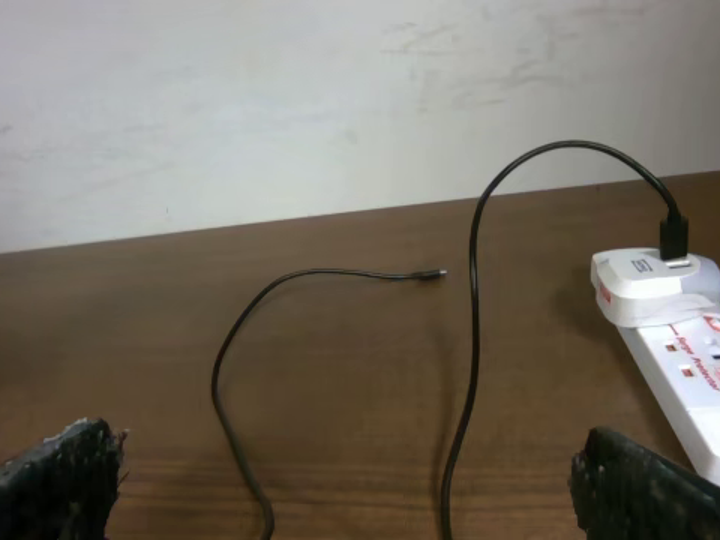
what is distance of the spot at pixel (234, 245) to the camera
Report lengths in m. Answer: Maybe 0.60 meters.
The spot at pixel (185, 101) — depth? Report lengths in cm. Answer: About 58 centimeters from the camera.
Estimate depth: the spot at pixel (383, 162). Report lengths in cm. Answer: Depth: 60 centimeters.
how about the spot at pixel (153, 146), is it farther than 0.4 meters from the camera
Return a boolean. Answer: true
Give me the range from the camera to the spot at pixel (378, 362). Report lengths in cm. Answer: 37 centimeters or so.
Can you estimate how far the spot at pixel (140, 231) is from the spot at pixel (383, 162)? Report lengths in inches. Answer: Around 14 inches, point to point.
